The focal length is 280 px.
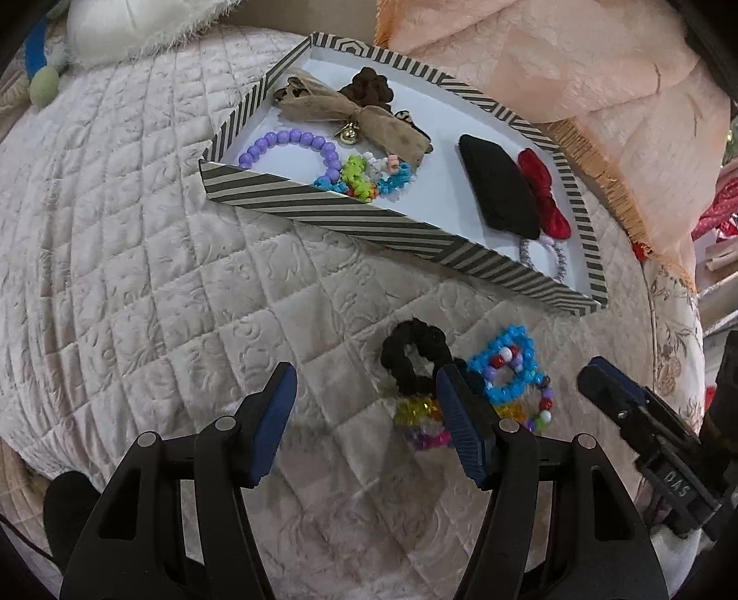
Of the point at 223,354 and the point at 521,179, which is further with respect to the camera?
the point at 521,179

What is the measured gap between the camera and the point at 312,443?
0.405ft

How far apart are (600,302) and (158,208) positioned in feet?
1.169

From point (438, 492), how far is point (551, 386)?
0.126 metres

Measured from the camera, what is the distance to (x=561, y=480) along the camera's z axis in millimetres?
56

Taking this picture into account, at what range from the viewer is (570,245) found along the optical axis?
9.63 inches

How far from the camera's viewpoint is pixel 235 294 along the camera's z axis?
0.136 metres

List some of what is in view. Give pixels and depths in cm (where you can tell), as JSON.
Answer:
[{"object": "purple bead bracelet", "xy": [295, 137]}, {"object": "quilted bed", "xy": [139, 277], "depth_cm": 11.9}, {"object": "black scrunchie", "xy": [415, 360]}, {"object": "blue beaded bracelet", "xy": [503, 369]}, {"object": "brown scrunchie", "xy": [369, 88], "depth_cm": 18.9}, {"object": "translucent multicoloured bead bracelet", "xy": [422, 420]}]

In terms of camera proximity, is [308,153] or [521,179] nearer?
[308,153]

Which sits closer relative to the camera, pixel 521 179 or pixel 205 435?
pixel 205 435

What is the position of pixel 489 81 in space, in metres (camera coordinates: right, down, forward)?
(0.165, -0.293, 0.265)

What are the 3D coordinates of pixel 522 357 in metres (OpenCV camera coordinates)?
(0.109, 0.038, 0.173)

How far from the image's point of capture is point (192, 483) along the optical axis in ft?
0.320

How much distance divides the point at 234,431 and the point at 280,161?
16.3 centimetres

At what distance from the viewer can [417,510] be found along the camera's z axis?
12.5 centimetres

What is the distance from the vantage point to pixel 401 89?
24.0cm

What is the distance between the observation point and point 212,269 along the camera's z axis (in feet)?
0.445
